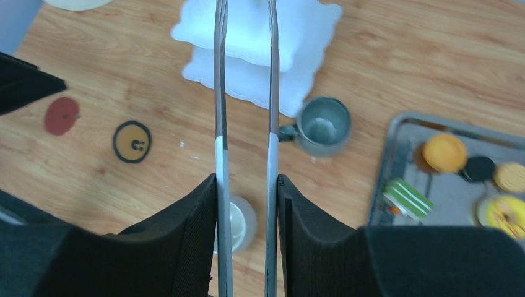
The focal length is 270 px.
Along the camera axes (x right, y down, z forward), how far is the yellow pastry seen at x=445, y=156 from the camera in each direction? Give signed values in inches.
Answer:
(11.9, 0.6, 16.9)
